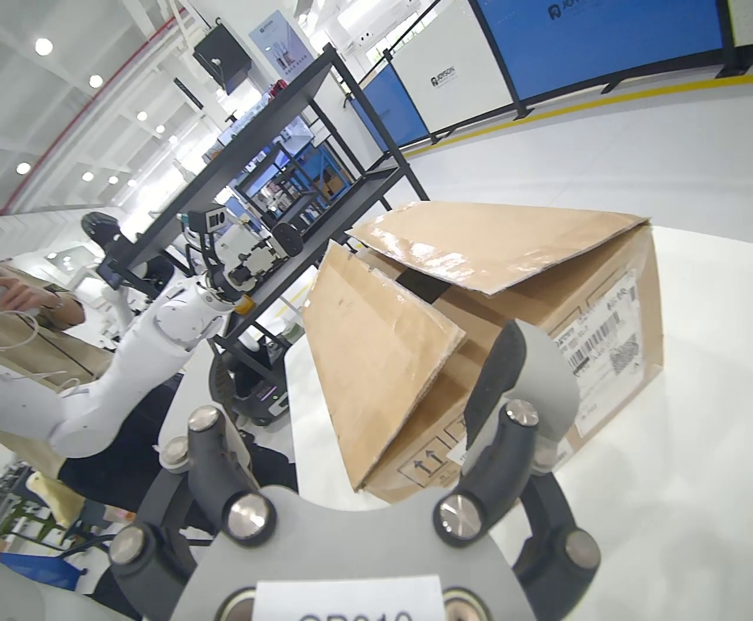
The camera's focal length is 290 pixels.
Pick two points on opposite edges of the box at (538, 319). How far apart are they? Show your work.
True span ≈ 28.1 cm
Edges: (318, 373), (659, 290)
Span in pixels = √((659 − 318)² + (373 − 290)²) = 351 px
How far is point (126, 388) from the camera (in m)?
0.488
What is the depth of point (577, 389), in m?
0.076
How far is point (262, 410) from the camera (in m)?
1.530
